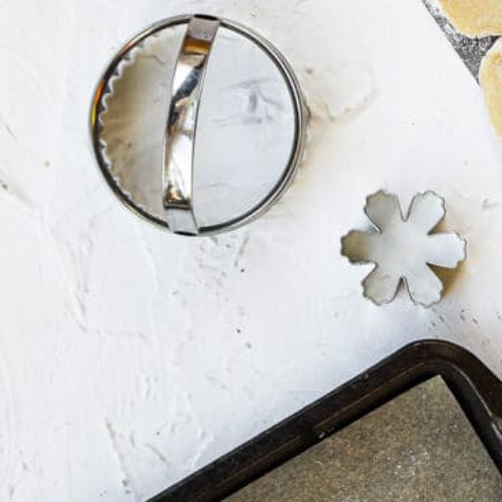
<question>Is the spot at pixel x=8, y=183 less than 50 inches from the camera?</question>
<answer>Yep</answer>
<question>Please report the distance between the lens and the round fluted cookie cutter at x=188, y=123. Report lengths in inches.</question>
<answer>Approx. 17.8 inches</answer>
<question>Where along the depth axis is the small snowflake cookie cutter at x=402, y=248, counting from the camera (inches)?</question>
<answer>Approx. 19.7 inches</answer>
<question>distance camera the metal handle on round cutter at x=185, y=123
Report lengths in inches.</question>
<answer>Approx. 17.8 inches</answer>
